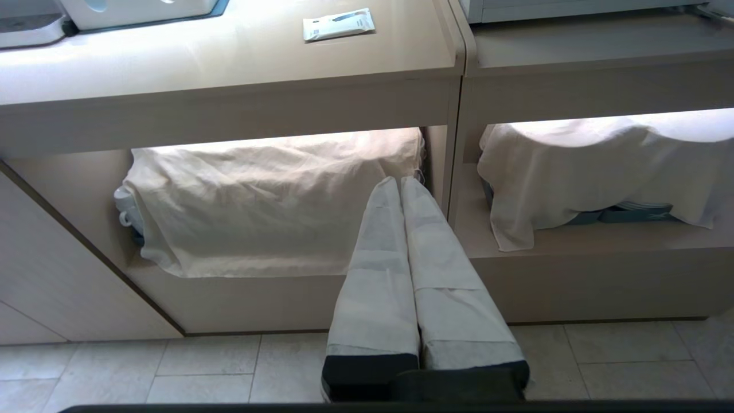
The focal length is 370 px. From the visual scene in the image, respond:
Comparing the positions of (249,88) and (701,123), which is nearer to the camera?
(249,88)

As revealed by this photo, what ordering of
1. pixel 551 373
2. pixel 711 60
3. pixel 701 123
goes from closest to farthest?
1. pixel 711 60
2. pixel 701 123
3. pixel 551 373

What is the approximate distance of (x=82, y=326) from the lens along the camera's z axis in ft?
3.92

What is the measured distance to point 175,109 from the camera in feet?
1.94

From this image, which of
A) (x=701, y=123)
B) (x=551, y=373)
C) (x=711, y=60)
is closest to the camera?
(x=711, y=60)

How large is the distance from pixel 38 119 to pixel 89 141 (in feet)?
0.24

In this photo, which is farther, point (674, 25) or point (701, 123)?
point (701, 123)

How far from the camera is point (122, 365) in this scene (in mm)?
1235

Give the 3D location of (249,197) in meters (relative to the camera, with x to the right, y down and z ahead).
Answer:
(-0.285, -0.032, 0.905)

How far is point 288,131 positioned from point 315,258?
41.1 cm

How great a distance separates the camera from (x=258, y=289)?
1.02 m

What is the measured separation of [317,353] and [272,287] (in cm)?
33.2

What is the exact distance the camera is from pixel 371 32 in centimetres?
64.3

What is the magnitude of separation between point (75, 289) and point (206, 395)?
19.13 inches

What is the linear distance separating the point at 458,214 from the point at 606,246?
0.36 metres

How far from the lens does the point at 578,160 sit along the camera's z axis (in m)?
0.81

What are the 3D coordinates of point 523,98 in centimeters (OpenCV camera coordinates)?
(24.2, -17.4, 57.6)

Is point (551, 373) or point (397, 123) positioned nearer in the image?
point (397, 123)

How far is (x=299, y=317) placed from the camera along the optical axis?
1.16m

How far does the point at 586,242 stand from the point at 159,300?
116.9 centimetres

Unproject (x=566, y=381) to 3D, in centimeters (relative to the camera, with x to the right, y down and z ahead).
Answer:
(58.6, 50.2, 108.9)

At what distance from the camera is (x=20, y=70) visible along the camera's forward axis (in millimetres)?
680

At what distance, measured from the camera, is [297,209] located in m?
0.91
